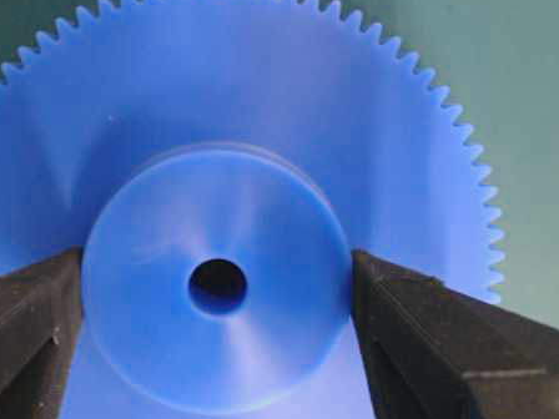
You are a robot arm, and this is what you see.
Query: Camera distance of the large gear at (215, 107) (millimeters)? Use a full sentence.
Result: Measured from the camera, the large gear at (215, 107) is 162 millimeters away.
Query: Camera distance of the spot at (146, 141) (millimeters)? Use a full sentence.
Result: Measured from the camera, the spot at (146, 141) is 161 millimeters away.
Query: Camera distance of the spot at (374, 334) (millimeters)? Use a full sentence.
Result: Measured from the camera, the spot at (374, 334) is 147 millimeters away.
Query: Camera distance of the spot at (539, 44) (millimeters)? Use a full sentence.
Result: Measured from the camera, the spot at (539, 44) is 183 millimeters away.
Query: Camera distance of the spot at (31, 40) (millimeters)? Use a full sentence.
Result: Measured from the camera, the spot at (31, 40) is 174 millimeters away.
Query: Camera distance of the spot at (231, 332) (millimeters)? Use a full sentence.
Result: Measured from the camera, the spot at (231, 332) is 160 millimeters away.
